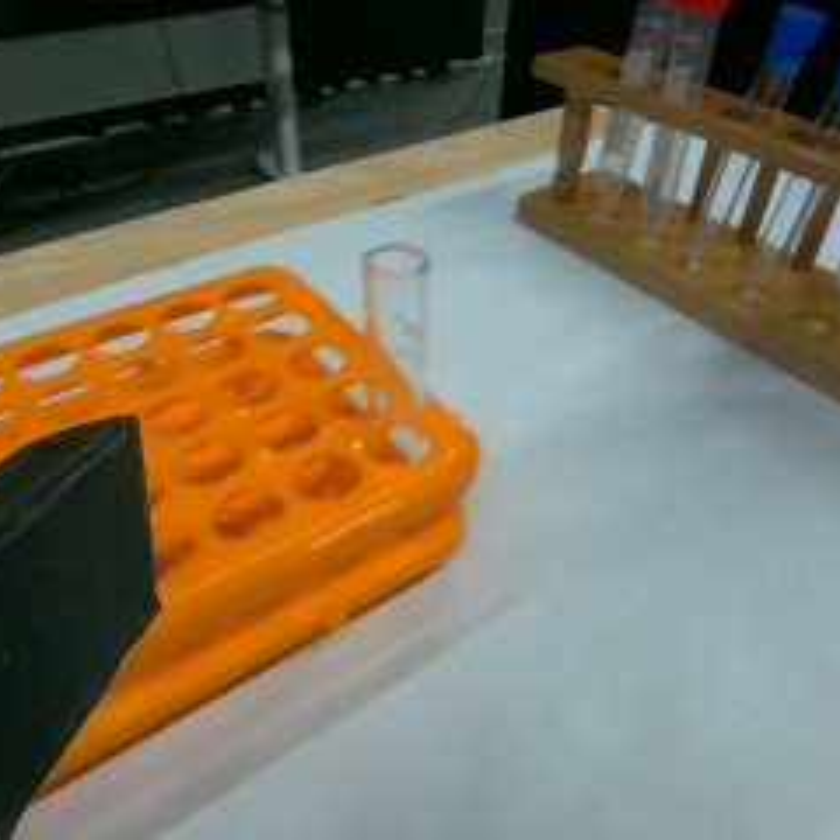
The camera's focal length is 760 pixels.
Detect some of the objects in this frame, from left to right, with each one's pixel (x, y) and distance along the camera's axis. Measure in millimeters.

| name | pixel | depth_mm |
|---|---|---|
| clear glass test tube | [393, 278] | 174 |
| clear glass test tube | [642, 50] | 328 |
| clear glass test tube | [694, 40] | 303 |
| clear glass test tube | [761, 92] | 297 |

